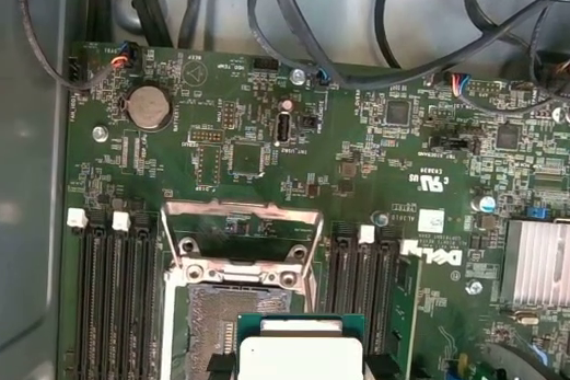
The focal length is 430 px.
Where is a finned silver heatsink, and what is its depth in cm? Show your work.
Position in the image: (553, 263)
Opposite edges: (550, 305), (554, 222)
Apparent span = √((554 - 550)² + (305 - 222)²) = 83 px
Physical span ≈ 4.3 cm
Depth = focal length · physical span / apparent span = 430 · 4.3 / 83 = 22.3 cm
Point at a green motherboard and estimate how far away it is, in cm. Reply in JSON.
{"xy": [256, 156], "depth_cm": 21.9}
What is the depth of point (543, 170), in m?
0.225
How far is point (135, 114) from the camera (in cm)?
20.9
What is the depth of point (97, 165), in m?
0.216
